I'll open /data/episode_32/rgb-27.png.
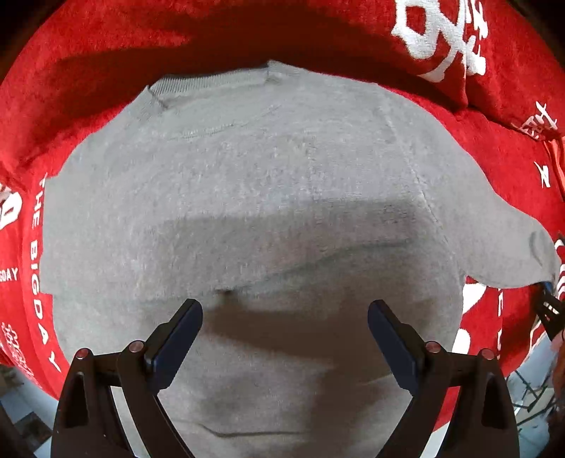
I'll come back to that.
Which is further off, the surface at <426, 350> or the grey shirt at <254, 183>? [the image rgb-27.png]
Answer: The grey shirt at <254, 183>
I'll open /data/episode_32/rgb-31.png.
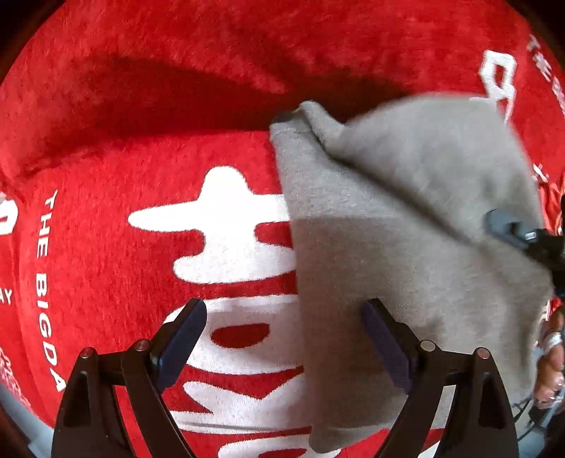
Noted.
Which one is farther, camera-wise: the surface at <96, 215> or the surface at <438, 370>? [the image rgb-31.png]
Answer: The surface at <96, 215>
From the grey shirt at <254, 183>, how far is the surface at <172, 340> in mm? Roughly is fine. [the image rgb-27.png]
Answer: About 116 mm
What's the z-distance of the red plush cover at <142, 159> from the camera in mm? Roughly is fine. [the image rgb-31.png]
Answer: About 182 mm
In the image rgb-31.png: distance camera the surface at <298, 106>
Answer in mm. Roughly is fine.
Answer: About 171 mm
